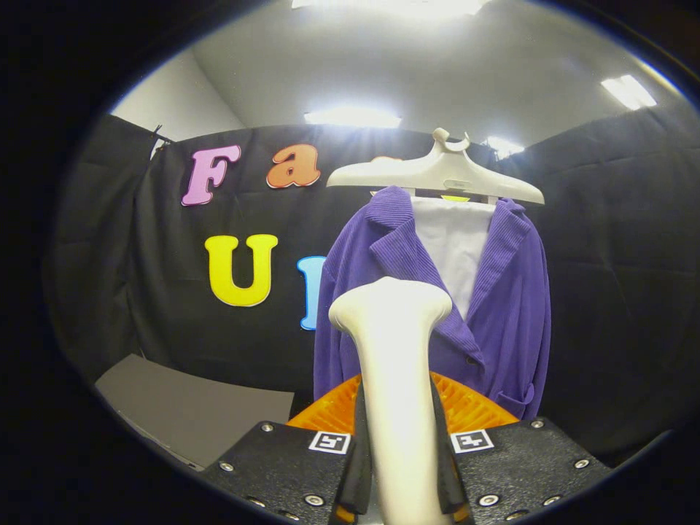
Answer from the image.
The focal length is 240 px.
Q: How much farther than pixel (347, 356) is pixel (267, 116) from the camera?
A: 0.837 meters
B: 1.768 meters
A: B: 1.768 meters
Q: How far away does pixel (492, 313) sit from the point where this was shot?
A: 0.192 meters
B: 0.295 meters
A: B: 0.295 meters
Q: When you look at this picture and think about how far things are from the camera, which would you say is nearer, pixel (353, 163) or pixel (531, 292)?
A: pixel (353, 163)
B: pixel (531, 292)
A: B: pixel (531, 292)
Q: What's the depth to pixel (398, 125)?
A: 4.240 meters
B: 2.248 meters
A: B: 2.248 meters
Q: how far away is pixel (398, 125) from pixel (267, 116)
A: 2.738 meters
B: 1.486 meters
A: B: 1.486 meters
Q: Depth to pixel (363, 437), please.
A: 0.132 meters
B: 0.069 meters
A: B: 0.069 meters
